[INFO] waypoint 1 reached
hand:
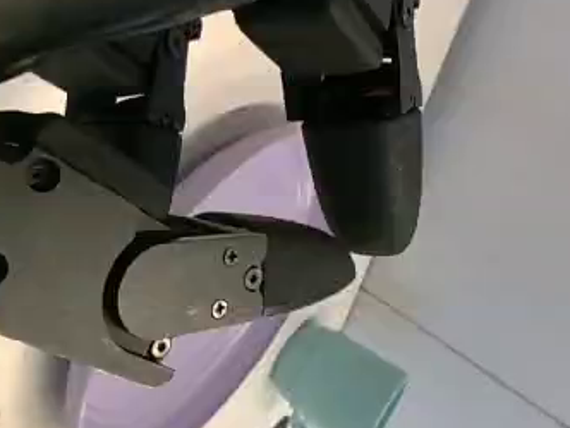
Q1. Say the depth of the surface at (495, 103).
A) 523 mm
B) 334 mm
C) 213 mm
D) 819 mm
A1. A

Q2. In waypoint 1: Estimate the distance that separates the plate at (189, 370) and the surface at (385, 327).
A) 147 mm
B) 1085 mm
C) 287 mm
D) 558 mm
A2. C

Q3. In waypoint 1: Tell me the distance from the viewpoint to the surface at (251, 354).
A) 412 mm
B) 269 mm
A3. A

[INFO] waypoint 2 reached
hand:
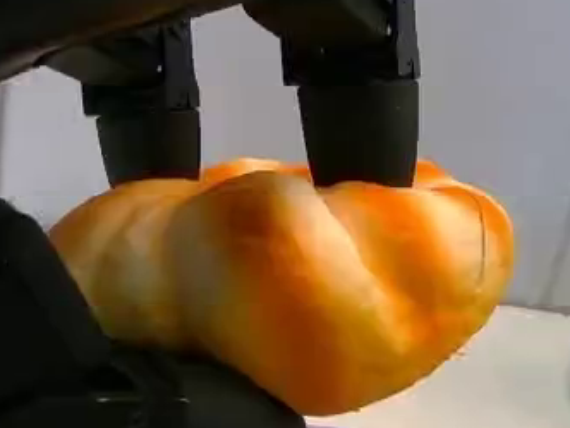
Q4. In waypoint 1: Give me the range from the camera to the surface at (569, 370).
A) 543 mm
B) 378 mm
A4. A

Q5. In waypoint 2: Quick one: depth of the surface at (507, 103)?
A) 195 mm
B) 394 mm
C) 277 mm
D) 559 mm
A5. B

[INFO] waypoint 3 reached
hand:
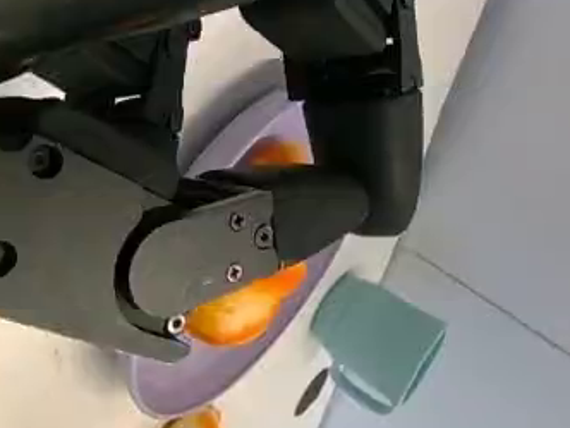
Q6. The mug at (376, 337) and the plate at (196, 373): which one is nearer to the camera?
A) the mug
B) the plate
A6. B

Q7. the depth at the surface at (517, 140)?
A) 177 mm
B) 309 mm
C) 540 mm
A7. C

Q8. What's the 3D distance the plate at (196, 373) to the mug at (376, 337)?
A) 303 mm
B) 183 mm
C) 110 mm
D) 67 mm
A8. B

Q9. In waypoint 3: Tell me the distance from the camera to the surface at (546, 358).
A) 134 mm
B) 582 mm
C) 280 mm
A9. B

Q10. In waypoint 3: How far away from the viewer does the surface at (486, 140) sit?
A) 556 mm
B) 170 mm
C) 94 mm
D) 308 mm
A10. A

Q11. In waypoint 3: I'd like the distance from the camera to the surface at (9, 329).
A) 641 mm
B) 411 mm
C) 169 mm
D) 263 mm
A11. D

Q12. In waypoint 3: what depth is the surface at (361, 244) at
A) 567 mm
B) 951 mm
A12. A

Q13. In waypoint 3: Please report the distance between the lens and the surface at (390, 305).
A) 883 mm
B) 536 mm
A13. B

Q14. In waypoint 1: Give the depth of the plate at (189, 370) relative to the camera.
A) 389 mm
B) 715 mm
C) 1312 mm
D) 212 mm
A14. A

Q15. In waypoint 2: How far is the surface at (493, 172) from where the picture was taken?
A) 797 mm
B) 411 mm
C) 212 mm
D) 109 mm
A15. B

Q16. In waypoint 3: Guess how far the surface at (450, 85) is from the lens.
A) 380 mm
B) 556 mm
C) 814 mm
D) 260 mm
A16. B

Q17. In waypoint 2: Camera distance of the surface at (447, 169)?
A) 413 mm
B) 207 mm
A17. A

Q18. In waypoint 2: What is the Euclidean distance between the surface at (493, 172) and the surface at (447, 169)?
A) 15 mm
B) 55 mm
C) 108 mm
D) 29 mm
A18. D

